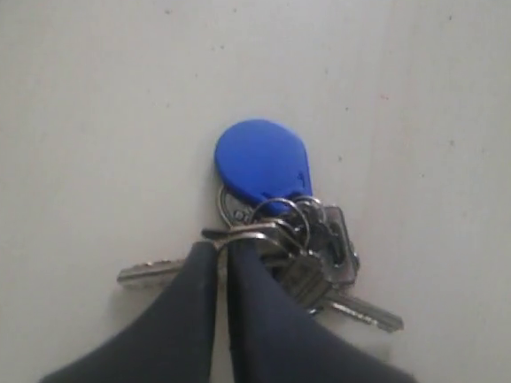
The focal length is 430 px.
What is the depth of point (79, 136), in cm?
15.6
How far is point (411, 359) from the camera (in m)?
0.141
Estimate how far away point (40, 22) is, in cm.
16.7
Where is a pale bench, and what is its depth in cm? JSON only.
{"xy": [78, 126], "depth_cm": 15.7}
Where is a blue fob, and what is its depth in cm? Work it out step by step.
Location: (262, 163)
Opposite edges: (216, 169), (306, 153)
Apparent span = sqrt((306 - 216)^2 + (169 - 153)^2) = 91 px
Real span: about 3.1 cm
Depth = focal length * real span / apparent span = 430 * 3.1 / 91 = 14.6 cm
